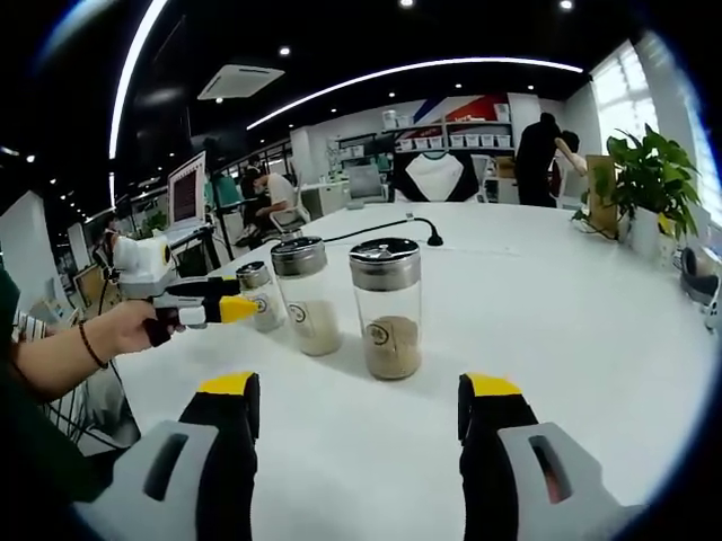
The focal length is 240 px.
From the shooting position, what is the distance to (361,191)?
132.08 inches

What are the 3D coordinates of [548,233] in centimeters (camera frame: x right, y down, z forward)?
(51.3, -9.8, 48.5)

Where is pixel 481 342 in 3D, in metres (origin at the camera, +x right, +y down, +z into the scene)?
(0.133, 0.078, 0.225)

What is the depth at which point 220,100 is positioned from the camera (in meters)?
2.492

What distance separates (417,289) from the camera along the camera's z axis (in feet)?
0.573

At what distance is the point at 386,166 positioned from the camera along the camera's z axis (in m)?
3.649

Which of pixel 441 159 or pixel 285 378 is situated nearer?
pixel 285 378

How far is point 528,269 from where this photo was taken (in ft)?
1.124

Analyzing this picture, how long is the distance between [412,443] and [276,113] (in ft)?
17.454

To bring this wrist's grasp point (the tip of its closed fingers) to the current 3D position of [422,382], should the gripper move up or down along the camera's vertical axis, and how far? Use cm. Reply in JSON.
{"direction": "down", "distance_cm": 4.7}

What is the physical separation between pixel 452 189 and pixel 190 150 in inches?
77.02

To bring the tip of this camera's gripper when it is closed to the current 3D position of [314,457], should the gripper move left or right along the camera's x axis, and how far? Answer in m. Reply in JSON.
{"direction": "left", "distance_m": 0.045}

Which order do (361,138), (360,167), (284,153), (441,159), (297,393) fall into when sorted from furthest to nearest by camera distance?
(284,153) > (361,138) > (360,167) > (441,159) > (297,393)

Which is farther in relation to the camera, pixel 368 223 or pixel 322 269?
pixel 368 223

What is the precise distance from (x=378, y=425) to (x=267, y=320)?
0.200 m

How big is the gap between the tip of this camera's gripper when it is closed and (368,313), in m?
0.057

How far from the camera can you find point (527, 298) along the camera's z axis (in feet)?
0.901

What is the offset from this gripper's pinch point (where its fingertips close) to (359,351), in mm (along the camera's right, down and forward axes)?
(-10, 32, 120)

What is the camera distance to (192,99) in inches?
81.58

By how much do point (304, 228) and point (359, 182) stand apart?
2.717 metres

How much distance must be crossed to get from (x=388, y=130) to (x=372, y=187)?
2317 millimetres

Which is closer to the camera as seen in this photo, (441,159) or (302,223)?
(441,159)

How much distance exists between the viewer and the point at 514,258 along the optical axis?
0.390 meters

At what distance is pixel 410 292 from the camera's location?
168mm

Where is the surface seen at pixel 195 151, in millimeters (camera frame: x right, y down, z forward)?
(-1305, -954, 1403)

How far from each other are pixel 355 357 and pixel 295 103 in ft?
16.092

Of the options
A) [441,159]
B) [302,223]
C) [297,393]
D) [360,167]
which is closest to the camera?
[297,393]
